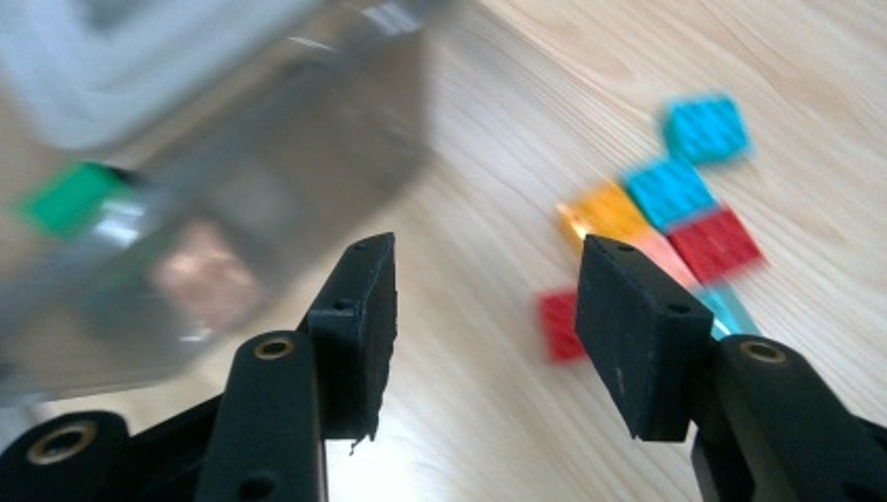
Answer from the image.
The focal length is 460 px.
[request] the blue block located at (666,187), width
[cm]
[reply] 3.2 cm
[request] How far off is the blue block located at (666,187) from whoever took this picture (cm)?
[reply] 21.6 cm
